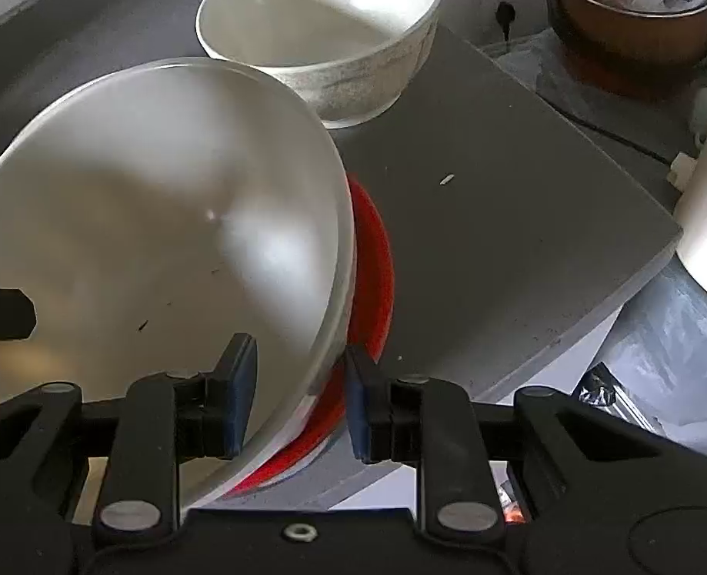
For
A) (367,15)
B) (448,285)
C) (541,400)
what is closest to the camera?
(541,400)

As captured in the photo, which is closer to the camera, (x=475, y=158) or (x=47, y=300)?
(x=47, y=300)

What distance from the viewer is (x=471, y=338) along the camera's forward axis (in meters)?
0.28

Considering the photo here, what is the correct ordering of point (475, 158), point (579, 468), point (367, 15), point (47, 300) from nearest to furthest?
1. point (579, 468)
2. point (47, 300)
3. point (475, 158)
4. point (367, 15)

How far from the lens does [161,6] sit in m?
0.47

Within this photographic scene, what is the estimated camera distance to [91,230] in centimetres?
19.8

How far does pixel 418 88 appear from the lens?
1.195 ft

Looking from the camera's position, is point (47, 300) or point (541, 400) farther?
point (47, 300)

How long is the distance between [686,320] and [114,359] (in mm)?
545

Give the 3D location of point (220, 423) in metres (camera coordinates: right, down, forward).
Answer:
(-0.022, 0.024, 0.095)

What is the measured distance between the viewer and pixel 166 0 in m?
0.48

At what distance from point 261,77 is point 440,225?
0.17m

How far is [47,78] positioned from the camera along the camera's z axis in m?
0.45

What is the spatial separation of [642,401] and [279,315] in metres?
0.60

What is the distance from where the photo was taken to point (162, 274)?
0.694ft

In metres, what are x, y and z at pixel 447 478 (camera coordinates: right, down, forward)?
(0.012, 0.024, 0.070)

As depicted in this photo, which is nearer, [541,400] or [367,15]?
[541,400]

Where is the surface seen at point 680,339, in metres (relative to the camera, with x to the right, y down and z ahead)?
(0.344, 0.064, 0.534)

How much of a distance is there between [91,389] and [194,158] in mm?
91

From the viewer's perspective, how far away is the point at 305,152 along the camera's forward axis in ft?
0.52

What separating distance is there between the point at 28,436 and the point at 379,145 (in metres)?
0.30

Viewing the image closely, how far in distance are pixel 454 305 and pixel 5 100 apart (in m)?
0.45

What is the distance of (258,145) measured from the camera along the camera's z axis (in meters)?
0.18
